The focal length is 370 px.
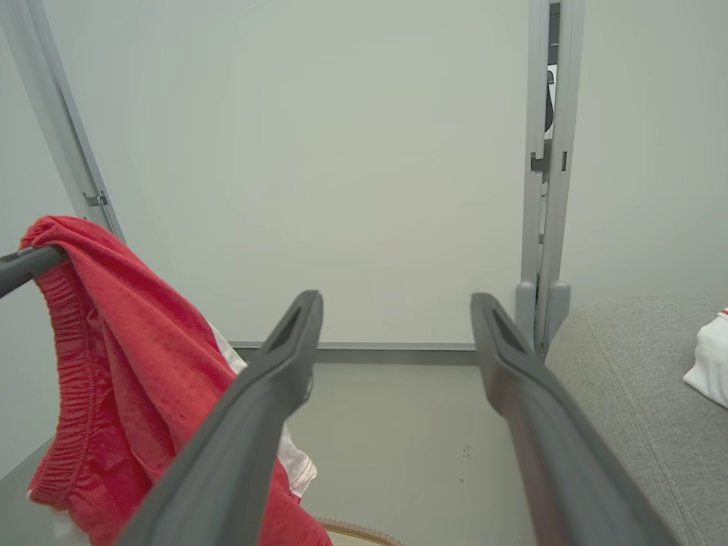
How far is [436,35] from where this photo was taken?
2.066 feet

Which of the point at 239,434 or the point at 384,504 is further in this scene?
the point at 384,504

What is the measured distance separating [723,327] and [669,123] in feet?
1.551

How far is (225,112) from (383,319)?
0.559 meters

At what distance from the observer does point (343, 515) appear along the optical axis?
60.8cm

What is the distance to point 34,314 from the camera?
0.719 meters

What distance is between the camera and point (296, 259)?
34.09 inches

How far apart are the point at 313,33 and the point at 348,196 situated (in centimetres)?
30.0

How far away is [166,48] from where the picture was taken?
2.406 ft

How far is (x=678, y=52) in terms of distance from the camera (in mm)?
558

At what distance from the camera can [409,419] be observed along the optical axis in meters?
0.772

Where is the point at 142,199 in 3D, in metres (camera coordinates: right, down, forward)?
(-0.523, -0.173, 0.892)

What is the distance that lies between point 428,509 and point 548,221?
0.561 m

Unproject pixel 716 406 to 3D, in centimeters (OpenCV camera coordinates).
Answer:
(28.9, 11.0, 28.3)

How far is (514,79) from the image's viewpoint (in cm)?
63.1

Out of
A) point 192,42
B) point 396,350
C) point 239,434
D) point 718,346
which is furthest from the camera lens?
point 396,350

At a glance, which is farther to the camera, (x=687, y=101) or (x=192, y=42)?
(x=192, y=42)

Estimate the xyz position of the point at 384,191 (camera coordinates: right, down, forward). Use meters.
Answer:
(0.042, -0.167, 0.759)

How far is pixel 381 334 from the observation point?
89.7cm

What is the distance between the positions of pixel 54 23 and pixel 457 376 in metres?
1.149

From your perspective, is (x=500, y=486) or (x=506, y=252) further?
(x=506, y=252)

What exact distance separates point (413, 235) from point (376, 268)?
0.115 meters

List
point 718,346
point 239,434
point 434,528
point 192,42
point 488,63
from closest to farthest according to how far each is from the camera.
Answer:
point 239,434 → point 718,346 → point 434,528 → point 488,63 → point 192,42
